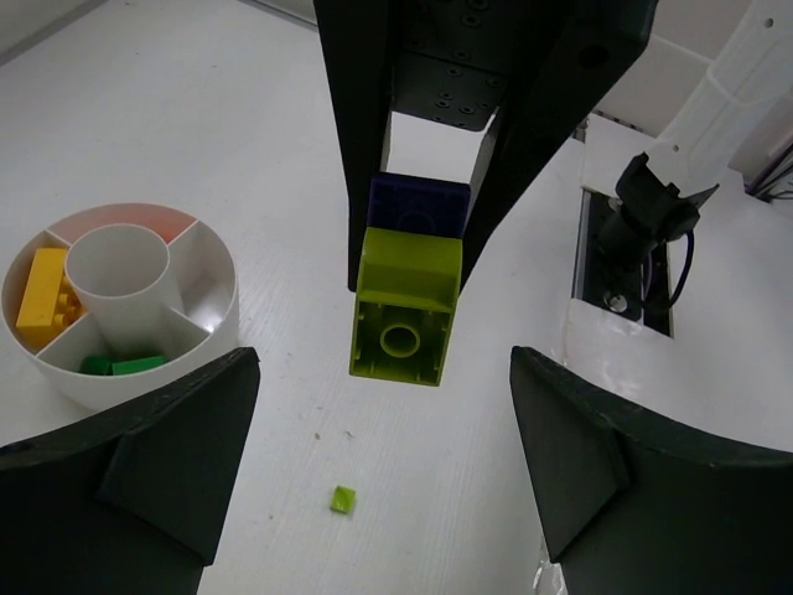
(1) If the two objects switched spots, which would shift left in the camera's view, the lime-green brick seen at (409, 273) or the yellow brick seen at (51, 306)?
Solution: The lime-green brick
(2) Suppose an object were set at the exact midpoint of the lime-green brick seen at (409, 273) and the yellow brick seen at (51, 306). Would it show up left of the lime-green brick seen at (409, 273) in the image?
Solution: Yes
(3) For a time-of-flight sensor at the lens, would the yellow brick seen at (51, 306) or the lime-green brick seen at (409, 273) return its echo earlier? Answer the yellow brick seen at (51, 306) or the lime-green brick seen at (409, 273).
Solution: The lime-green brick
